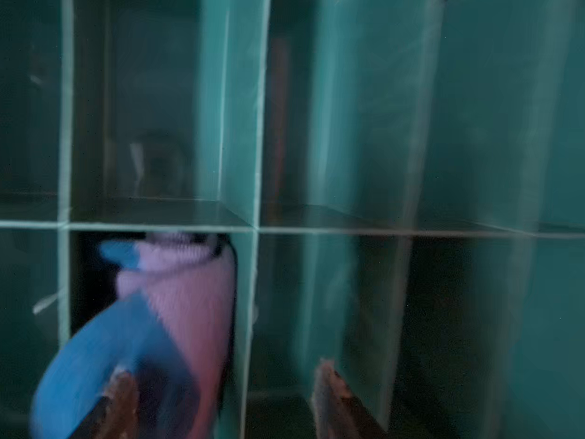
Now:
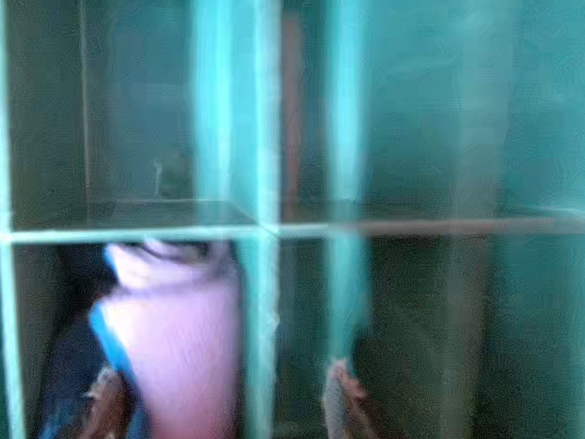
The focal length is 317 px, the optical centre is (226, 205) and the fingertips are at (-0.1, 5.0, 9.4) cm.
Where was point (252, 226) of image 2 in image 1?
[247, 227]
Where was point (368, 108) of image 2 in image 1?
[342, 132]
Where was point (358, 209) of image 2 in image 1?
[327, 215]
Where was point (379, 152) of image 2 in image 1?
[348, 171]
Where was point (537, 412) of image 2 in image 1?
[451, 373]
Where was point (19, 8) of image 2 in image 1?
[77, 48]
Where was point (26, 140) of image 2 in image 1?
[79, 154]
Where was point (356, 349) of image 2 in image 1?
[322, 328]
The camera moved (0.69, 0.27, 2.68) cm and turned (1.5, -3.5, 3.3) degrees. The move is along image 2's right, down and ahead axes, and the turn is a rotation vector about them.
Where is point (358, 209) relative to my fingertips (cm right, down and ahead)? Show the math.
Match in image 1: (327, 215)
Lens distortion: small
Corrected for the turn = (327, 215) rotated by (-1.5, 3.5, -3.3) degrees = (350, 217)
Shift in x = 350 - 358 = -8 px, too small to triangulate
Estimated depth ~ 12.1 cm
Right of the camera = (x - centre x) * depth / focal length = (358 - 226) * 12.1 / 317 = 5.0 cm
Down from the camera = (y - centre y) * depth / focal length = (209 - 205) * 12.1 / 317 = 0.2 cm
From the fingertips = (right, down, depth) - fingertips = (5.0, 0.2, 12.1) - (-0.1, 5.0, 9.4) = (5.1, -4.8, 2.7) cm
Between the fingers? no
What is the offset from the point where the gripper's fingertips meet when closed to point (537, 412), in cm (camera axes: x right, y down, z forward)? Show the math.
Match in image 1: (451, 373)
Lens distortion: small
Corrected for the turn = (451, 373) rotated by (-1.5, 3.5, -3.3) degrees = (495, 378)
Shift in x = 495 - 537 = -42 px
Pixels from centre = 495 - 226 = 269 px
Depth = (focal length * move right - pixels from centre * move ahead) / shift = (317 * 0.69 - 269 * 2.68) / (-42) = (218.73 - 720.92) / (-42) = -502.19 / (-42) = 12.0 cm
Right of the camera ~ 11.8 cm
Down from the camera ~ 7.3 cm
From the fingertips = (right, down, depth) - fingertips = (11.8, 7.3, 12.0) - (-0.1, 5.0, 9.4) = (11.9, 2.3, 2.6) cm
Between the fingers? no
